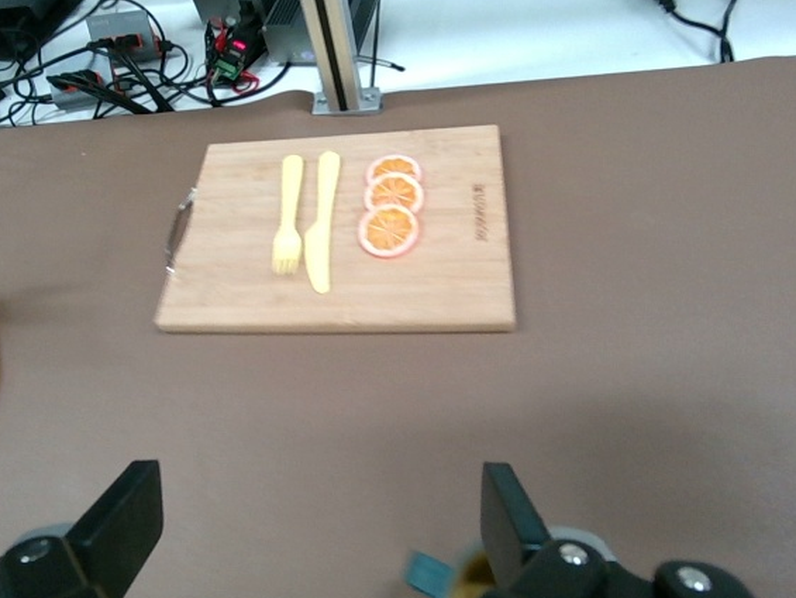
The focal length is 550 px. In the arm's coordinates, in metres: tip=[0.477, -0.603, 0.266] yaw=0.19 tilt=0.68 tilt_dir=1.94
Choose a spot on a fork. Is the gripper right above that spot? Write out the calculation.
Fork: pixel (286, 244)
Spot straight below the gripper: (400, 575)
Gap right in the picture ≈ -0.089 m
Gap up in the picture ≈ 0.287 m
Picture right, in the arm's axes = (cos(yaw), sin(yaw)) = (cos(0.19), sin(0.19)) = (0.982, 0.189)
Picture up, in the arm's axes = (-sin(yaw), cos(yaw)) = (-0.189, 0.982)
Move = gap right * picture right + gap up * picture up = -0.089 * (0.982, 0.189) + 0.287 * (-0.189, 0.982) = (-0.142, 0.265) m
Goal = tip + move = (0.477, -0.603) + (-0.142, 0.265) = (0.335, -0.338) m
Distance to move = sqrt((-0.142)^2 + 0.265^2) = 0.301 m
Lined up (within 0.02 m)? 0.301 >= 0.02, so no
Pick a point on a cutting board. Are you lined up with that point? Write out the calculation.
Cutting board: pixel (450, 287)
Spot straight below the gripper: (400, 575)
Gap right in the picture ≈ 0.061 m
Gap up in the picture ≈ 0.225 m
Picture right, in the arm's axes = (cos(yaw), sin(yaw)) = (cos(0.19), sin(0.19)) = (0.982, 0.189)
Picture up, in the arm's axes = (-sin(yaw), cos(yaw)) = (-0.189, 0.982)
Move = gap right * picture right + gap up * picture up = 0.061 * (0.982, 0.189) + 0.225 * (-0.189, 0.982) = (0.017, 0.232) m
Goal = tip + move = (0.477, -0.603) + (0.017, 0.232) = (0.494, -0.371) m
Distance to move = sqrt(0.017^2 + 0.232^2) = 0.233 m
Lined up (within 0.02 m)? 0.233 >= 0.02, so no
